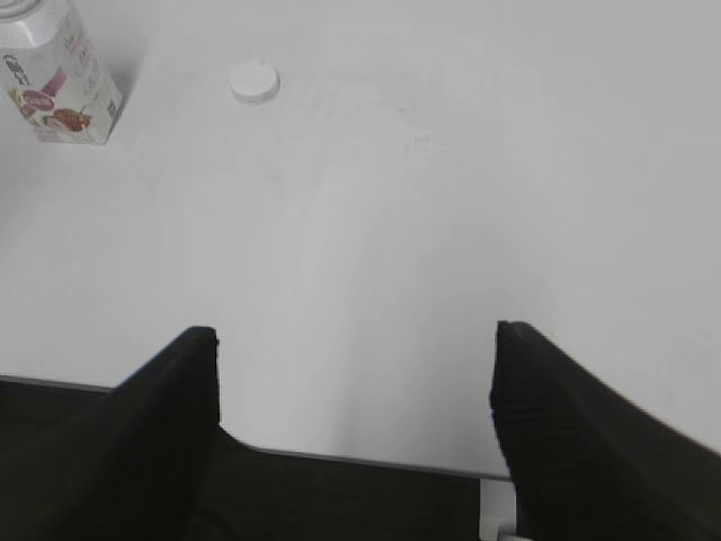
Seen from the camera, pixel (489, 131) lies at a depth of 426 mm.
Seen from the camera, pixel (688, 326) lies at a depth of 352 mm.
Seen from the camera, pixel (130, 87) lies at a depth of 457 mm.
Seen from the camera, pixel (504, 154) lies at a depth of 415 mm.
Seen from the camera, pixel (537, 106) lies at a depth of 435 mm.
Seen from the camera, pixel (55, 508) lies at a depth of 61 mm.
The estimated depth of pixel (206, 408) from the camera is 111 mm.
